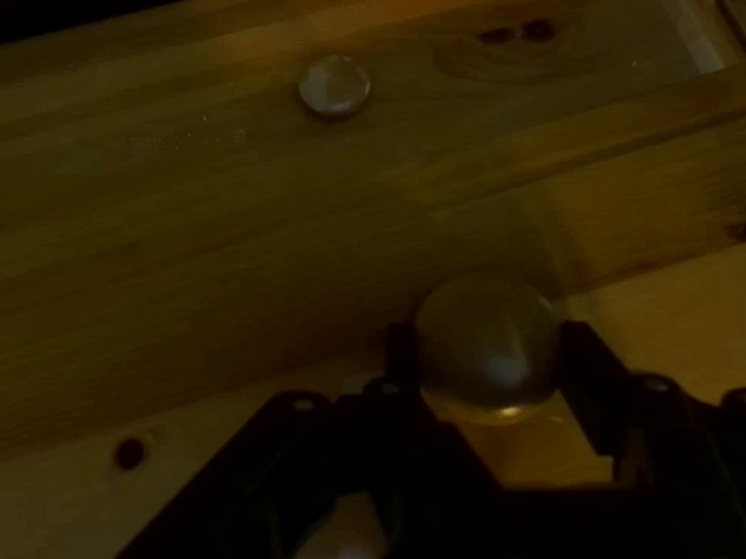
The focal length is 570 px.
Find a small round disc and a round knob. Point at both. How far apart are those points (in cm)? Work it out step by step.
Small round disc: at (335, 85), depth ≈ 35.6 cm
Round knob: at (488, 345), depth ≈ 16.0 cm
Difference across the image ≈ 15.4 cm
Depth difference = 35.6 - 16.0 = 19.6 cm
Distance = √(difference across the image² + depth difference²) = √(15.4² + 19.6²) = 24.9 cm
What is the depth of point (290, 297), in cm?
18.2
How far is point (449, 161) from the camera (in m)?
0.199
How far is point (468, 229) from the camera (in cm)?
19.2
